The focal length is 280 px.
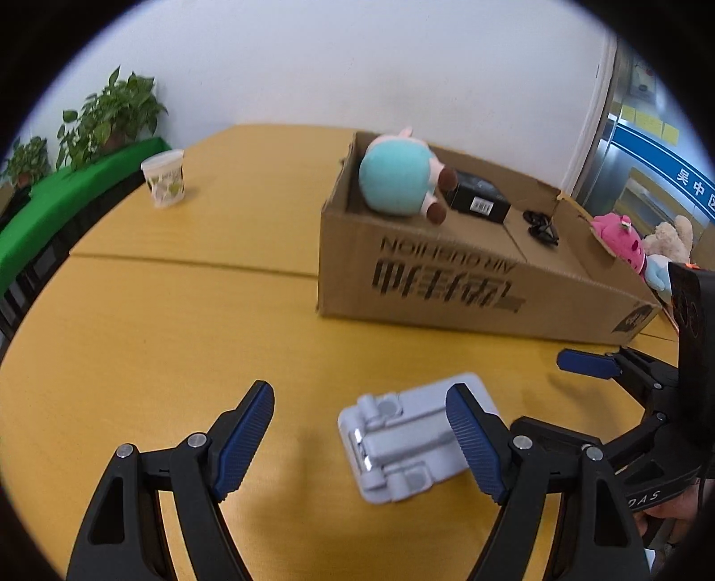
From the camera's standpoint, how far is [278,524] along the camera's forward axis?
0.367 feet

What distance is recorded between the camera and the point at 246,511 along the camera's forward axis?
4.47 inches

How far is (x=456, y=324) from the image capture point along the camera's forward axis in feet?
0.711

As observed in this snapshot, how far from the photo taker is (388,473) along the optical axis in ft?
0.417

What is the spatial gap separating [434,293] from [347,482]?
0.452ft

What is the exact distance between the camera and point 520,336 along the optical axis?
0.232 metres

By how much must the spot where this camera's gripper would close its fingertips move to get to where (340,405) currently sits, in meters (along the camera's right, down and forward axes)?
(-0.012, 0.027, 0.039)

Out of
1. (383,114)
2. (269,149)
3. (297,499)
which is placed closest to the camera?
(297,499)

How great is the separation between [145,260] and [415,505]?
13.23 inches

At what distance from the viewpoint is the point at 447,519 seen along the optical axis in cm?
12.3

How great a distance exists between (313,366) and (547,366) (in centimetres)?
21.1

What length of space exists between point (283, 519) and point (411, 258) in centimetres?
17.4

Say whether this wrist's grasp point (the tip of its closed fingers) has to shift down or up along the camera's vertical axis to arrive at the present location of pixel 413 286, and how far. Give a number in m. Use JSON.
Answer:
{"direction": "up", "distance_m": 0.051}

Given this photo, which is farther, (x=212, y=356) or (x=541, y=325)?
(x=541, y=325)

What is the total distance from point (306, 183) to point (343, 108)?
0.568 meters

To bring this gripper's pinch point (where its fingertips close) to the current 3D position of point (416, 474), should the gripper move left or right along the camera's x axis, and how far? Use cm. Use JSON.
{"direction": "right", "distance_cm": 3.2}

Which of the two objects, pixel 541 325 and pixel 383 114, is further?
pixel 383 114

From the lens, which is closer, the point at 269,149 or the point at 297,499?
the point at 297,499

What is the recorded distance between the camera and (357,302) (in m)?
0.200

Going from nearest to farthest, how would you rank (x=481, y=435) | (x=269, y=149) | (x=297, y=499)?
(x=481, y=435), (x=297, y=499), (x=269, y=149)

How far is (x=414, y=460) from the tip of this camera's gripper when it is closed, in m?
0.060

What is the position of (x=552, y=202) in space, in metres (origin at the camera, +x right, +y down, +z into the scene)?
(0.403, -0.224, 0.438)

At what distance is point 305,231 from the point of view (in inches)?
11.55

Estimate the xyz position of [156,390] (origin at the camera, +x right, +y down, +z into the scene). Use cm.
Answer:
(-14.3, 5.7, 14.9)

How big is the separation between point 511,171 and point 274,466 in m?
0.562

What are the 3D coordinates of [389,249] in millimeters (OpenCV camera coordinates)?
(19, -37, 164)

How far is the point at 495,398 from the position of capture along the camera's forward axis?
18.5 cm
